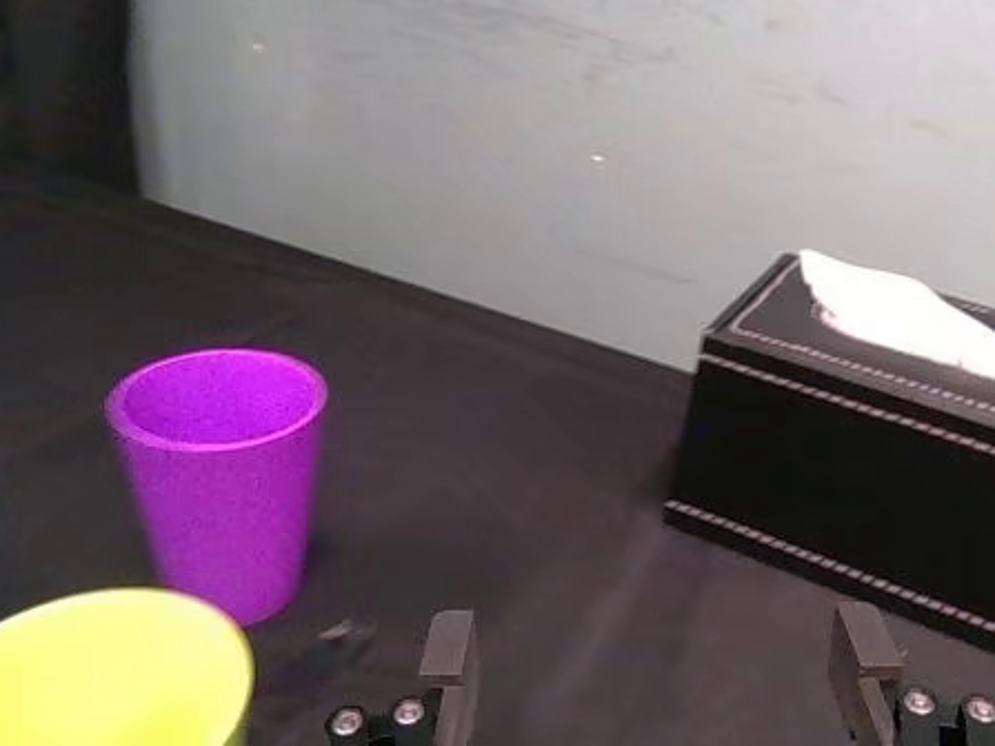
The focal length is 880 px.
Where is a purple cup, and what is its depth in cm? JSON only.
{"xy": [218, 427], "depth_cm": 32.0}
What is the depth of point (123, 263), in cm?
55.7
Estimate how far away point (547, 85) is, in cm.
77.9
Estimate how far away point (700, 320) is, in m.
0.794
